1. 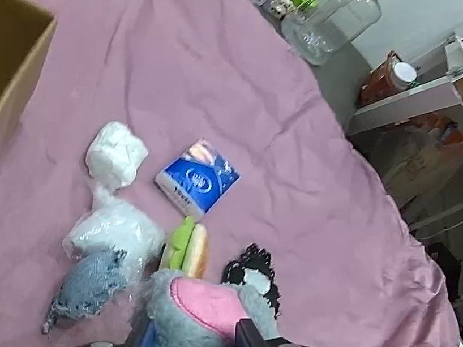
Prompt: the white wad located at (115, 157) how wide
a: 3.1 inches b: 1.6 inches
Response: b

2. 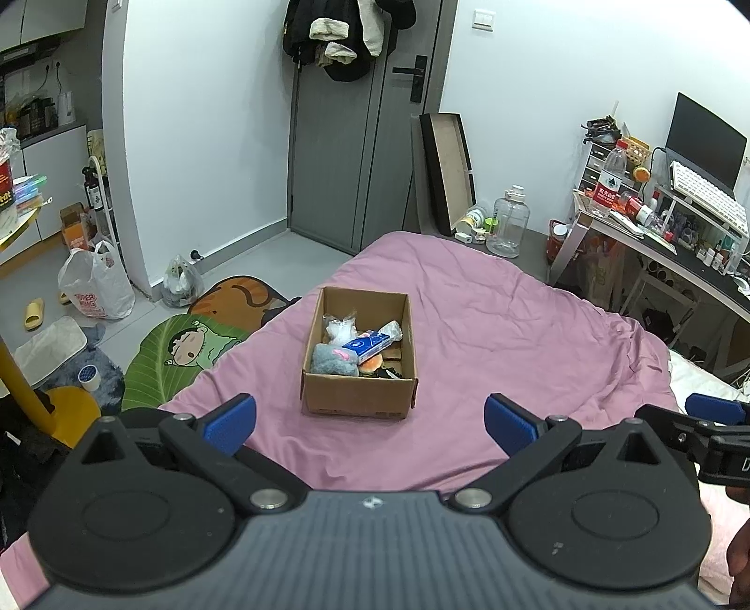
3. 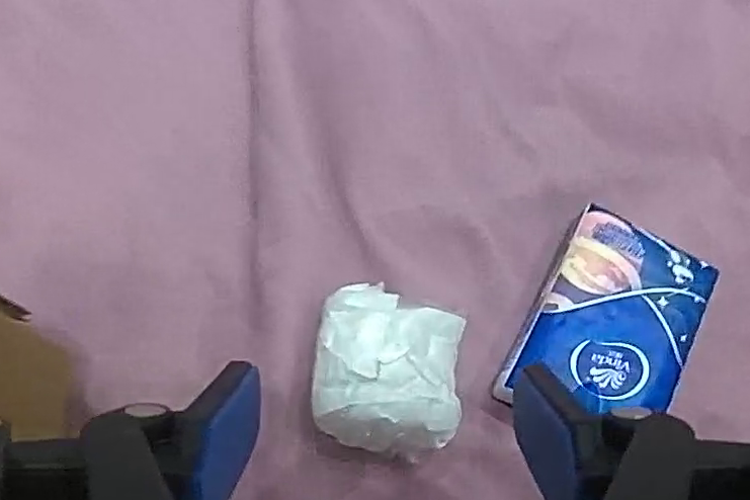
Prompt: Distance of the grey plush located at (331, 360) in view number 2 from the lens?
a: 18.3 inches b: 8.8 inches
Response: a

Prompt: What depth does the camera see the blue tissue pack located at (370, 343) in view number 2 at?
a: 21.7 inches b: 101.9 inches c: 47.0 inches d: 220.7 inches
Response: a

